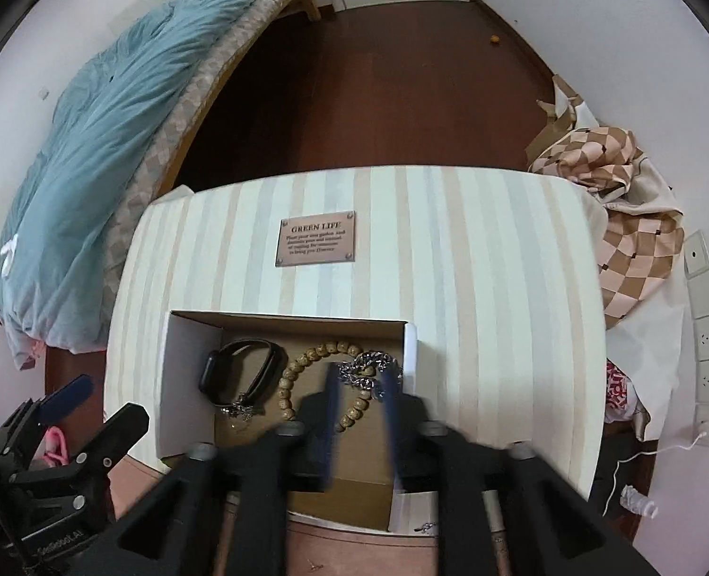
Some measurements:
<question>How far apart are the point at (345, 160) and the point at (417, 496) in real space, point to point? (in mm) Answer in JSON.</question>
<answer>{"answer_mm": 868}</answer>
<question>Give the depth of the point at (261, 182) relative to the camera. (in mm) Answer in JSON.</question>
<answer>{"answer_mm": 294}</answer>
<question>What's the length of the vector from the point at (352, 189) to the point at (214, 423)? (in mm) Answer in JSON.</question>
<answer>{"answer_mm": 253}</answer>
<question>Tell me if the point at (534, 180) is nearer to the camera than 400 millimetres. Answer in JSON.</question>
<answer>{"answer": true}</answer>
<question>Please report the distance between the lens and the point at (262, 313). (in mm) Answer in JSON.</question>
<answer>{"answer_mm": 248}</answer>
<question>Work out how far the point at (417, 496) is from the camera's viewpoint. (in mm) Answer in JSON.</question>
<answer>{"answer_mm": 175}</answer>
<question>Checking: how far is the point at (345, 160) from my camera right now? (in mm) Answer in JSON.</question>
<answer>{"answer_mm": 842}</answer>
